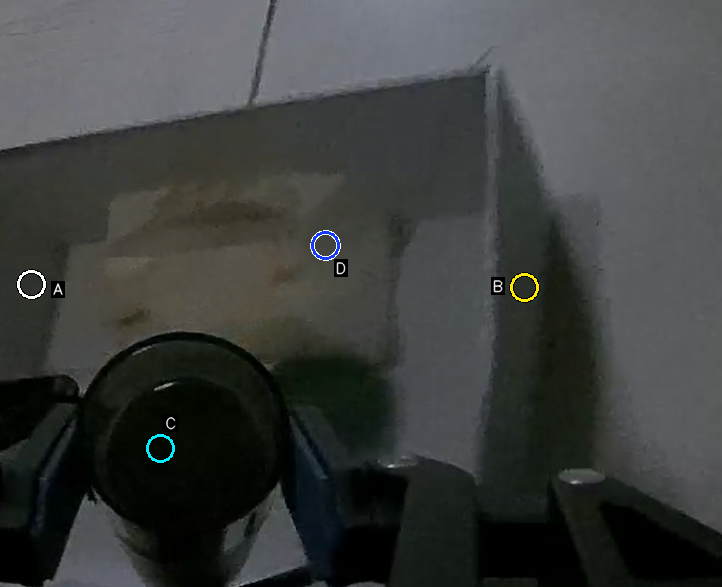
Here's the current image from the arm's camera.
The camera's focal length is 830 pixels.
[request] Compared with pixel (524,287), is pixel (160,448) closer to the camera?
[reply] yep
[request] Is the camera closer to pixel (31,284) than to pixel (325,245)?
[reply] nope
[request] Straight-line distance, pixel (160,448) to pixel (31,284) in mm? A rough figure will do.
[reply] Estimated: 450 millimeters.
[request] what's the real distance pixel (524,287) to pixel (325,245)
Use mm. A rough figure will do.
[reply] They're about 99 millimeters apart.
